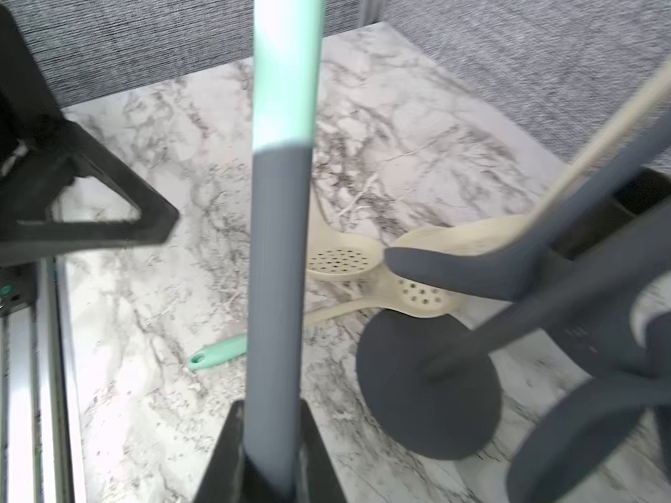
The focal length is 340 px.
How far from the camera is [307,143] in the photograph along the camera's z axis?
0.066 metres

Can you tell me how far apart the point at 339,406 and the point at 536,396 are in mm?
199

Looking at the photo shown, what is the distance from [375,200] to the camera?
1.656 feet

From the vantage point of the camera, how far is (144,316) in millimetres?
363

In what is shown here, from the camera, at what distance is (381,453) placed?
339 millimetres

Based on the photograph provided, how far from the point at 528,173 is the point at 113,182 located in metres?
0.584

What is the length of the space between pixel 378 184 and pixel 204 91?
1.207 ft

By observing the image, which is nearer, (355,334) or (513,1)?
(355,334)

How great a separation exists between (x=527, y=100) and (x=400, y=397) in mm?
525

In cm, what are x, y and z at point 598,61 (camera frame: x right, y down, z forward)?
(35.7, -25.0, 53.6)

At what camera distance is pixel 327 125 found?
0.575 metres

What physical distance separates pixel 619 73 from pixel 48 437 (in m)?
0.795

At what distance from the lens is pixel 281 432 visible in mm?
77

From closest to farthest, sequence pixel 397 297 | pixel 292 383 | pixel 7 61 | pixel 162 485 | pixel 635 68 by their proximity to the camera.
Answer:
pixel 292 383 < pixel 7 61 < pixel 162 485 < pixel 397 297 < pixel 635 68

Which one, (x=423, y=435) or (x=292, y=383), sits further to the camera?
(x=423, y=435)

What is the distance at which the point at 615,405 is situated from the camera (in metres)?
0.191

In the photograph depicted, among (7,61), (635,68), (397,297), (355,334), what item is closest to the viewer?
(7,61)

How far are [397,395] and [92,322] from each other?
342mm

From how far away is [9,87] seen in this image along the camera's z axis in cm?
10.4

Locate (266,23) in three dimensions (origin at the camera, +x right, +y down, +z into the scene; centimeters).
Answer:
(-1.3, -3.9, 5.9)

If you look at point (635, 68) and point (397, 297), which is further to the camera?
point (635, 68)

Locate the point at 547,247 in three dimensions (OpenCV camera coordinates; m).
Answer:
(0.109, -0.003, 0.206)

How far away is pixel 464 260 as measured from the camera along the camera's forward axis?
23.4 cm
